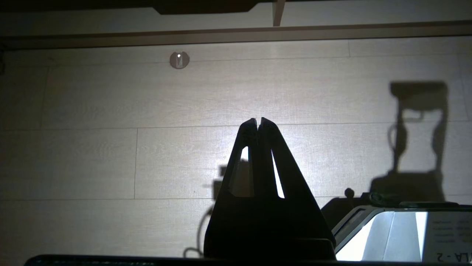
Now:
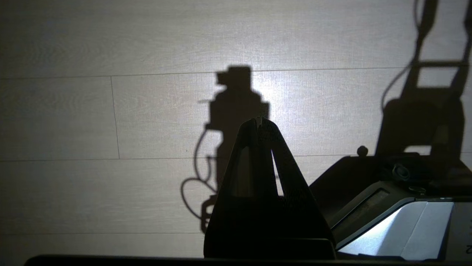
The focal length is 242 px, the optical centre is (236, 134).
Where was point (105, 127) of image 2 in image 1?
[126, 170]
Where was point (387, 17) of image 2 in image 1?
[353, 87]
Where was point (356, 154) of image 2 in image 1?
[344, 196]
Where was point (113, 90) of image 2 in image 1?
[138, 139]
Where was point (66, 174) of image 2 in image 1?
[84, 213]
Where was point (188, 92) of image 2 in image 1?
[199, 141]
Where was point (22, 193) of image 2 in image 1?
[38, 232]
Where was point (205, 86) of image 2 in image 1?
[214, 137]
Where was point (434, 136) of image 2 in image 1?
[410, 179]
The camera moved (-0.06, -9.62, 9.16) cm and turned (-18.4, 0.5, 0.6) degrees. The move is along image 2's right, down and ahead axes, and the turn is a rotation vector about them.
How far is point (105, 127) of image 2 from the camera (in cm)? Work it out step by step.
Match in image 1: (126, 170)
Lens distortion: small
Without the rotation = (126, 170) rotated by (18.4, -0.5, -0.6) degrees = (123, 93)
Shift in y = 93 - 127 = -34 px
Pixels from centre = 93 - 134 = -41 px
Depth = (focal length * move down - pixels from centre * move ahead) / shift = (242 * (-9.62) - (-41) * 9.16) / (-34) = (-2328.04 - (-375.56)) / (-34) = -1952.48 / (-34) = 57.4 cm
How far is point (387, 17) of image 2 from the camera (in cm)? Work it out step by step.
Match in image 1: (353, 87)
Lens distortion: small
Without the rotation = (353, 87) rotated by (18.4, -0.5, -0.6) degrees = (364, -3)
Shift in x = 364 - 387 = -23 px
Pixels from centre = 364 - 236 = 128 px
Depth = (focal length * move right - pixels from centre * move ahead) / shift = (242 * (-0.06) - 128 * 9.16) / (-23) = (-14.52 - 1172.48) / (-23) = -1187 / (-23) = 51.6 cm
